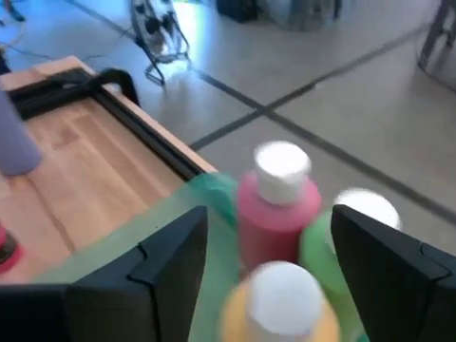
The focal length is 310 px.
Input: How far do the arm's fingertips sit from the pink bottle at x=279, y=196?
Output: 0.050 m
Input: If the end effector travels 0.045 m straight along where it's pointed, does it stop short of the green bottle at x=317, y=250? Reply YES or NO.
Output: NO
Input: What translation, sideways and vertical only, points the jaws at the white cap at x=281, y=160?
Output: 0.007 m to the right, then 0.004 m up
Input: How far is it, along the gripper's heading, from the fingertips to the white cap at x=281, y=160?
Output: 0.054 m
Input: Which way and how far, horizontally and vertically, to line the fingers up with the green bottle at x=317, y=250?
Output: 0.024 m to the right, then 0.035 m down
